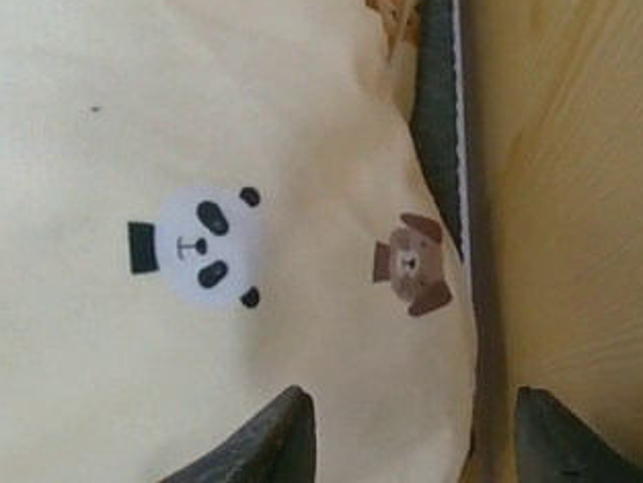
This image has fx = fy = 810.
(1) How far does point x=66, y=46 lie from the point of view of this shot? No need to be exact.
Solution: About 20 cm.
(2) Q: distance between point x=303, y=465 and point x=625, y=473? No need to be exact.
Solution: About 5 cm.
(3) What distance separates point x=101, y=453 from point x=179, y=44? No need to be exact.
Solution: About 10 cm.
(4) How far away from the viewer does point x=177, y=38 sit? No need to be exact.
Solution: About 21 cm.
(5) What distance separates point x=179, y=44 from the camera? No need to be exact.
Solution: About 21 cm.
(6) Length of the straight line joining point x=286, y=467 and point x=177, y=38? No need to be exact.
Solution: About 13 cm.
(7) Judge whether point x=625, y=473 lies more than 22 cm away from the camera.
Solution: Nope.
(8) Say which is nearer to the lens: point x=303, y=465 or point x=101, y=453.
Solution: Point x=303, y=465.
